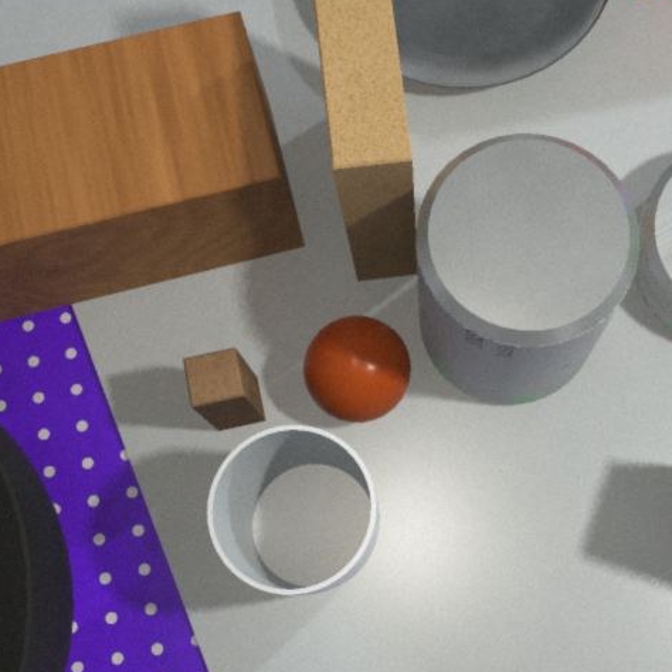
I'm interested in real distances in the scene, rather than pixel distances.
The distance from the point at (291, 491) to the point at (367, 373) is 6.3 centimeters.
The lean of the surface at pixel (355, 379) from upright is 67°.
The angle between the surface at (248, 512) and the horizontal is 84°.
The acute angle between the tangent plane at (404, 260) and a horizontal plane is 90°.
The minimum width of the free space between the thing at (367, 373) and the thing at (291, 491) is 1.4 centimeters.
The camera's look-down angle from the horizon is 75°.
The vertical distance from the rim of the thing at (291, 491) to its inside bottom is 6.9 centimeters.
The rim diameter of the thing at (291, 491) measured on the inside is 5.4 centimeters.
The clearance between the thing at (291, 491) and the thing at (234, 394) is 1.9 centimeters.
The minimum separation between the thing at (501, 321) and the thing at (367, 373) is 0.8 centimeters.
